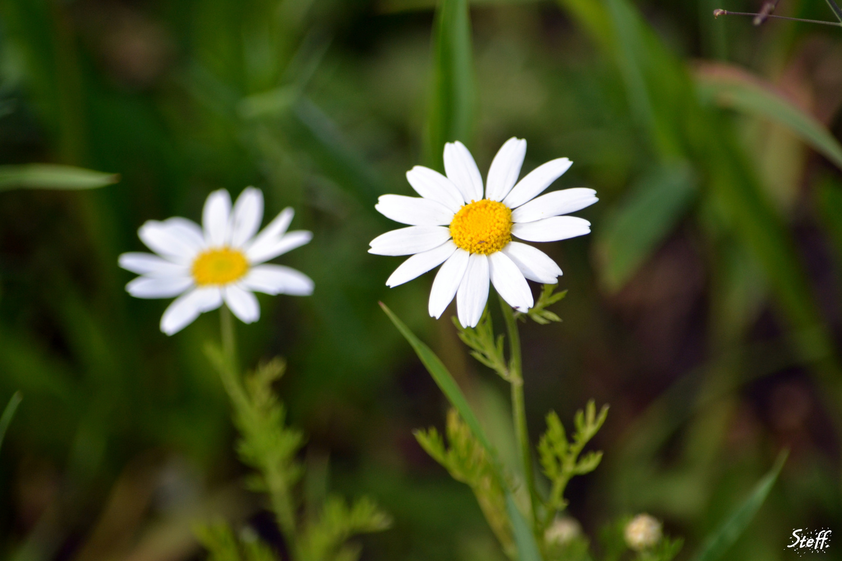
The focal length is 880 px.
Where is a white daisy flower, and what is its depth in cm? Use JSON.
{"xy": [480, 229], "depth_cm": 11.8}
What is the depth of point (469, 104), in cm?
15.5
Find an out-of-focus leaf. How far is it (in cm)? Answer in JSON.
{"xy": [444, 381], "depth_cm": 11.6}
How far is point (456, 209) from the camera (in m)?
0.123
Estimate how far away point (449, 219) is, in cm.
12.3
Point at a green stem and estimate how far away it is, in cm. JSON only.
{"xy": [520, 408], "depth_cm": 11.7}
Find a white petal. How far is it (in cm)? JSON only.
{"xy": [555, 204], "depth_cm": 11.6}
